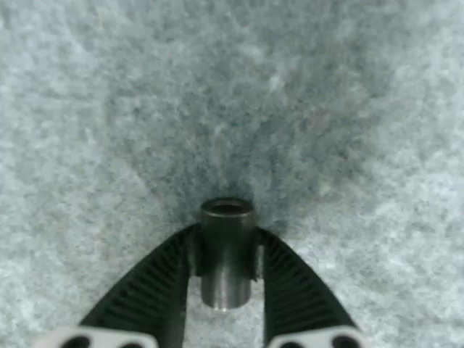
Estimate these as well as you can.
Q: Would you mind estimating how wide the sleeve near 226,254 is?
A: Roughly 2.4 cm.
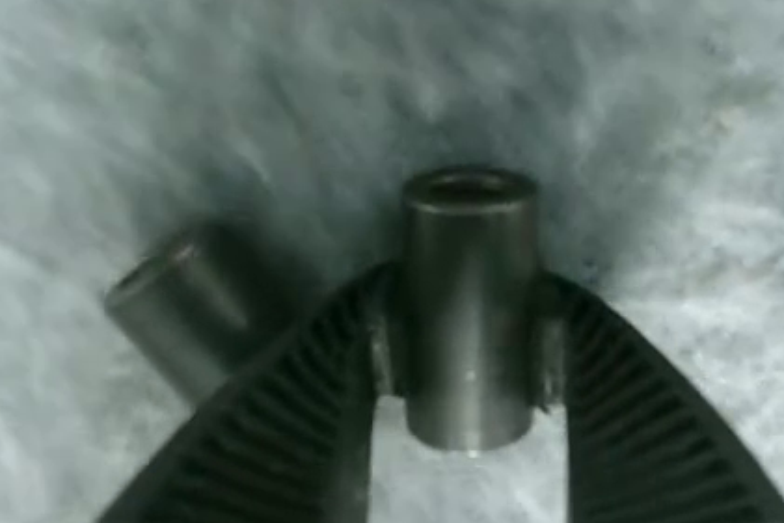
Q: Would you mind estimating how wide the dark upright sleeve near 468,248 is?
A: Roughly 1.9 cm.
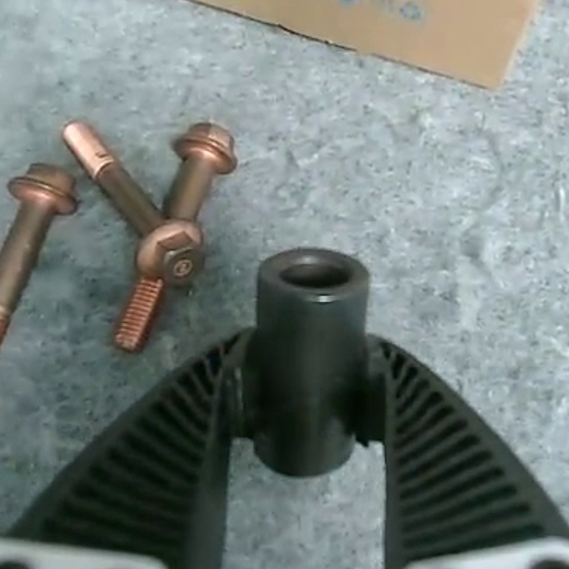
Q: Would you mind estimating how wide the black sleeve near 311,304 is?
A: Roughly 2.2 cm.
